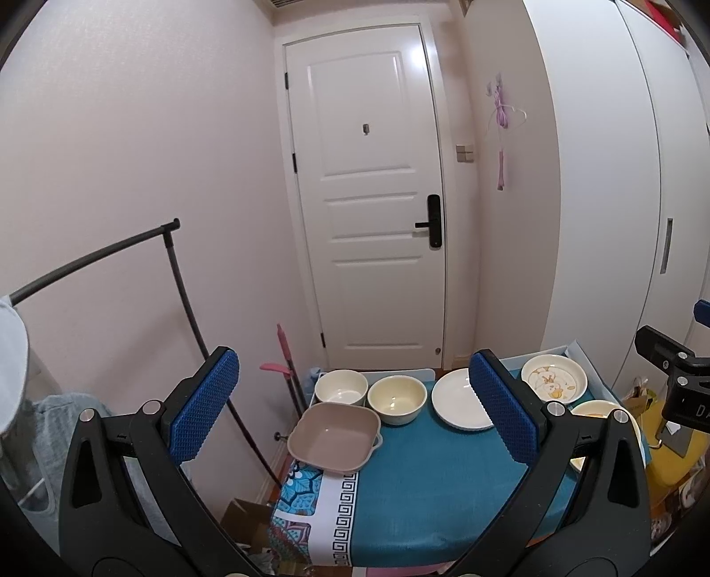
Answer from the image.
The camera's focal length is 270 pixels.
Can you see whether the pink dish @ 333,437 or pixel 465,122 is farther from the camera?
pixel 465,122

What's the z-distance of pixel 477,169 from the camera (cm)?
110.7

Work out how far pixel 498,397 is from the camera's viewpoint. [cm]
7.9

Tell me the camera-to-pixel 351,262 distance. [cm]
142.7

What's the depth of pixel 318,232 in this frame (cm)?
140.7

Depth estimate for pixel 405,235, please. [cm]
131.1

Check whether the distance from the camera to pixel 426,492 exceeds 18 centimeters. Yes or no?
Yes.

